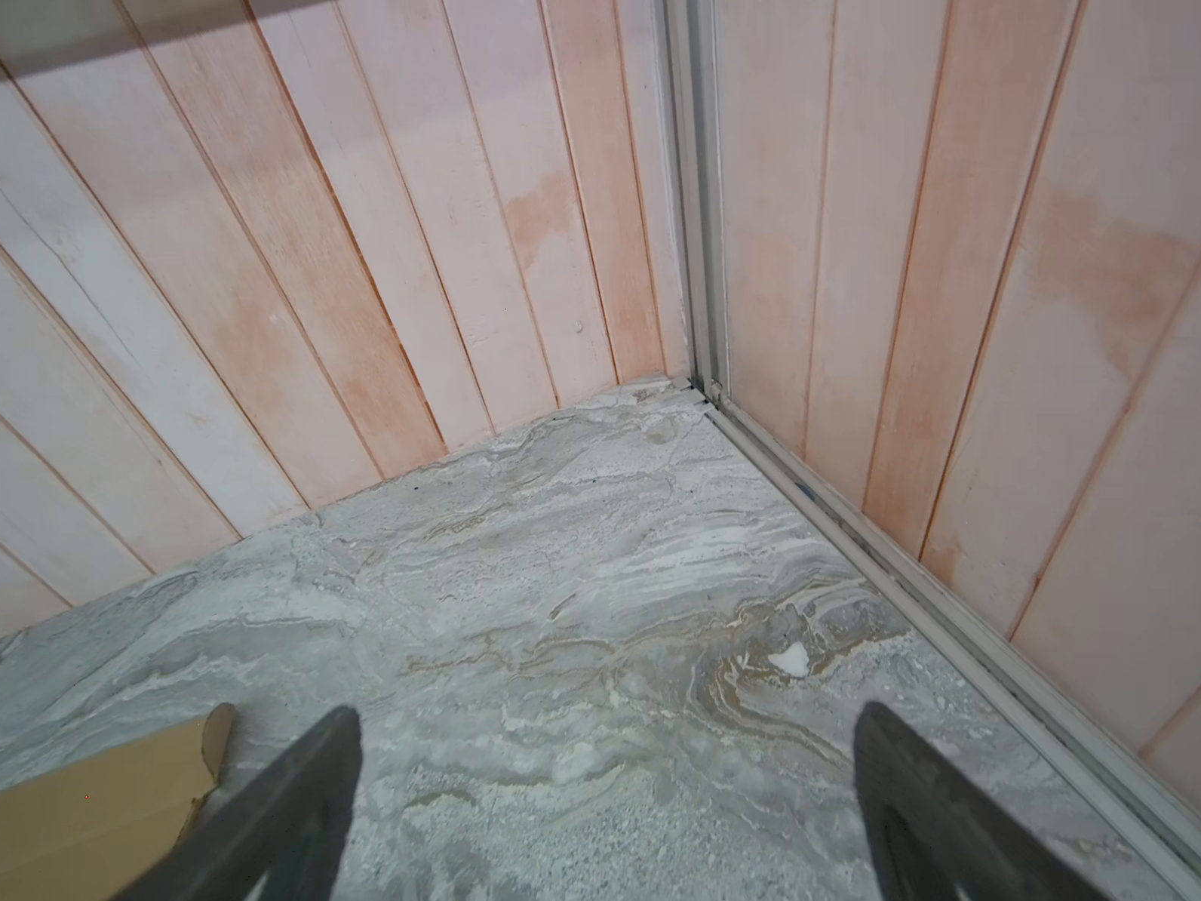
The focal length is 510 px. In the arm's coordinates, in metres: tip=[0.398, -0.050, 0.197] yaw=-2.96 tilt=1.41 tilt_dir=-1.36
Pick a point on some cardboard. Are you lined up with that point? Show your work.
Cardboard: at (54, 841)
Where the gripper would land if lowered vertically: below the image
Offset right in the image ≈ -0.365 m
Offset up in the image ≈ 0.066 m
Image right, in the arm's axes = (cos(yaw), sin(yaw)) = (cos(-2.96), sin(-2.96)) = (-0.984, -0.181)
Image up, in the arm's axes = (-sin(yaw), cos(yaw)) = (0.181, -0.984)
Move = offset right × image right + offset up × image up = -0.365 × (-0.984, -0.181) + 0.066 × (0.181, -0.984) = (0.371, 0.001) m
Goal = tip + move = (0.398, -0.050) + (0.371, 0.001) = (0.769, -0.049) m
Distance to move = √(0.371² + 0.001²) = 0.371 m
Lined up (within 0.02 m)? 0.371 ≥ 0.02, so no
